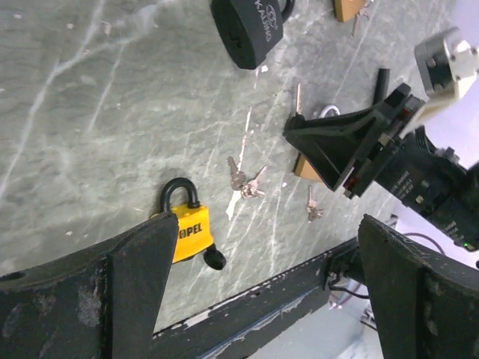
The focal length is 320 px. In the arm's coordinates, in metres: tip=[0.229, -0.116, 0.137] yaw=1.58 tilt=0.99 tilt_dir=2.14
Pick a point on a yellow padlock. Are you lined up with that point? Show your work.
Yellow padlock: at (195, 241)
Going straight down, the gripper lands at: (123, 157)
Gap right in the picture ~ 0.032 m
Gap up in the picture ~ -0.075 m
Picture right, in the arm's axes = (cos(yaw), sin(yaw)) = (cos(1.58), sin(1.58)) = (-0.009, 1.000)
Picture up, in the arm's axes = (-sin(yaw), cos(yaw)) = (-1.000, -0.009)
Move = gap right * picture right + gap up * picture up = 0.032 * (-0.009, 1.000) + (-0.075) * (-1.000, -0.009) = (0.075, 0.033) m
New position = tip + move = (0.229, -0.116) + (0.075, 0.033) = (0.304, -0.083) m
Distance to move = sqrt(0.075**2 + 0.033**2) = 0.082 m
Lined up (within 0.02 m)? 0.082 >= 0.02, so no
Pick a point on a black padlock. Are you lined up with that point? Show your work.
Black padlock: at (248, 19)
Going straight down, the gripper lands at: (123, 157)
Gap right in the picture ~ 0.094 m
Gap up in the picture ~ 0.089 m
Picture right, in the arm's axes = (cos(yaw), sin(yaw)) = (cos(1.58), sin(1.58)) = (-0.009, 1.000)
Picture up, in the arm's axes = (-sin(yaw), cos(yaw)) = (-1.000, -0.009)
Move = gap right * picture right + gap up * picture up = 0.094 * (-0.009, 1.000) + 0.089 * (-1.000, -0.009) = (-0.090, 0.093) m
New position = tip + move = (0.229, -0.116) + (-0.090, 0.093) = (0.139, -0.023) m
Distance to move = sqrt((-0.090)**2 + 0.093**2) = 0.129 m
Lined up (within 0.02 m)? 0.129 >= 0.02, so no
